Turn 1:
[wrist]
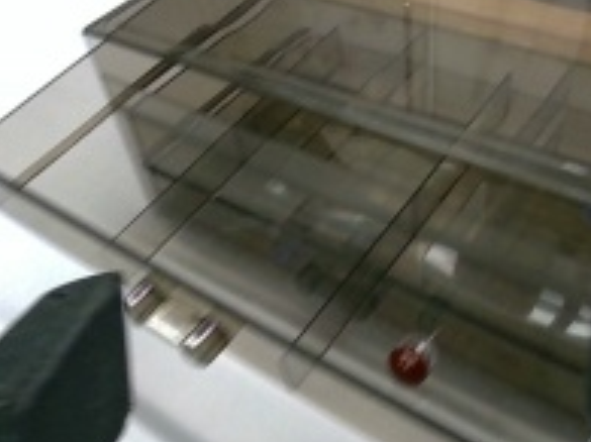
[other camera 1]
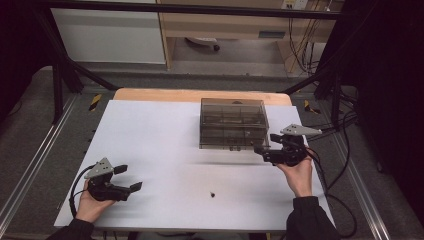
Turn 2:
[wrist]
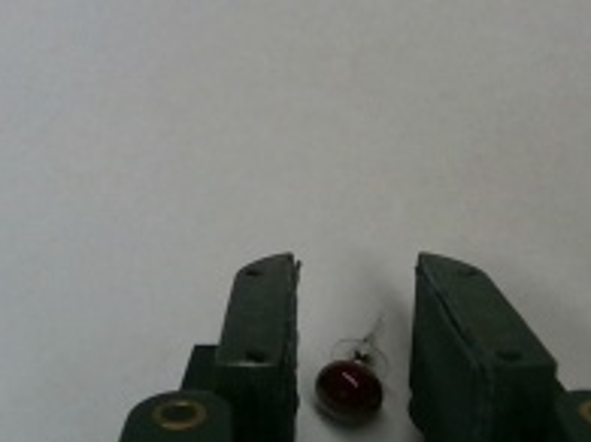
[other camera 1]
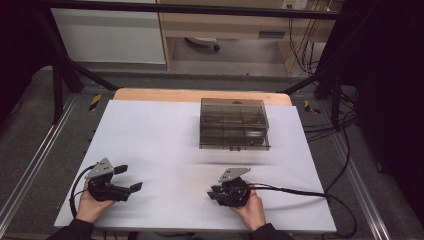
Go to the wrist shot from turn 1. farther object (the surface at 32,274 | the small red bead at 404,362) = the surface at 32,274
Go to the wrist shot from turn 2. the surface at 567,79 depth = 141 mm
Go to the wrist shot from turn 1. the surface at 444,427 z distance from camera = 136 mm
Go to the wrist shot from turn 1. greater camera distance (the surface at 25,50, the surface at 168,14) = the surface at 25,50
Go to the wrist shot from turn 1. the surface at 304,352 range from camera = 154 mm
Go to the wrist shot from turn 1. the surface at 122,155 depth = 291 mm
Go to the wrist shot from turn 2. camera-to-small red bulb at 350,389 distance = 104 mm
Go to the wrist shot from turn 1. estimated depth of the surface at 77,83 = 259 mm
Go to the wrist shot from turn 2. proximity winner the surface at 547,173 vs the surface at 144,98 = the surface at 547,173
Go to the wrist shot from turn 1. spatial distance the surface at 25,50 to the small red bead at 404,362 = 413 mm
